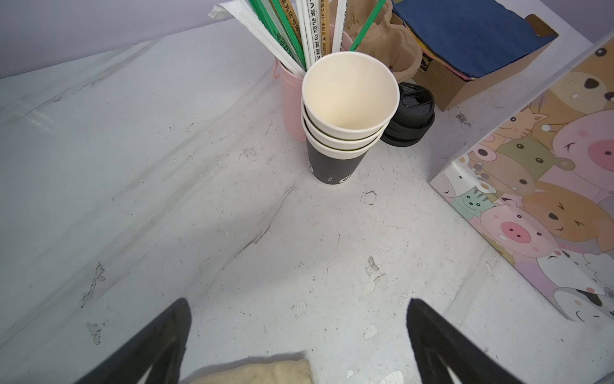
From where this photo was taken, how far away is the spot at pixel <544, 17>? Use inches. Return JSON. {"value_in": 17.8}
I'd like the distance from the camera to the stacked cups located at <345, 110>. Use inches. Return JSON. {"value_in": 10.0}
So how far away from us is the spot at pixel <452, 156> in this picture? Use inches. Return JSON. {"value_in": 13.1}
distance from camera to the spot at pixel <325, 294>? Use inches. Return JSON. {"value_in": 10.4}
Could you tell me how far apart the spot at pixel <527, 166> and the stacked cups located at <345, 110> really are? Use inches. Return JSON. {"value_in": 7.1}
the spot at pixel <60, 190> or the spot at pixel <255, 339> nearer to camera
Return JSON. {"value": "spot at pixel <255, 339>"}
am i right that the spot at pixel <527, 166> is further from camera than the spot at pixel <134, 137>
Return JSON. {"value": false}
